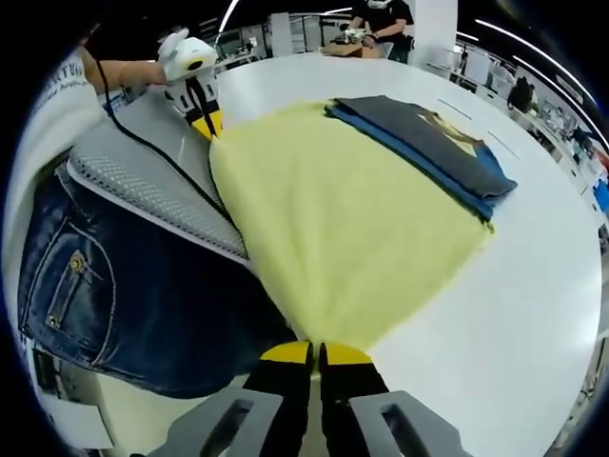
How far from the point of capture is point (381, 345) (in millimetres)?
113

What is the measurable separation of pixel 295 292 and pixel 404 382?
99mm

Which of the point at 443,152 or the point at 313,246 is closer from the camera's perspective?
the point at 313,246

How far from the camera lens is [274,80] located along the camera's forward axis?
1.577 feet

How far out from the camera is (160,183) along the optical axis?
108mm

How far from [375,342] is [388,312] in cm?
2.1

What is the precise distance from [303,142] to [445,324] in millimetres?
235

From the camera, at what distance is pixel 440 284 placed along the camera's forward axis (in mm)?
127

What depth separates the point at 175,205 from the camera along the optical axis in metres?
0.110

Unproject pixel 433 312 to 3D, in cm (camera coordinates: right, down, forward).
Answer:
(8.5, 4.6, 11.8)

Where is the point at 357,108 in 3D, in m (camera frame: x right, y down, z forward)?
(0.072, -0.223, 0.264)

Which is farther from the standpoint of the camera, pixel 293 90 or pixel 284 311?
pixel 293 90

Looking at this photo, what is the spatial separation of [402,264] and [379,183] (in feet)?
0.278

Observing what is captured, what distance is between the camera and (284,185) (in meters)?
0.182

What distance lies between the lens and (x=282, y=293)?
131 millimetres

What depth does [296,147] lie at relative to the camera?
21.4 cm
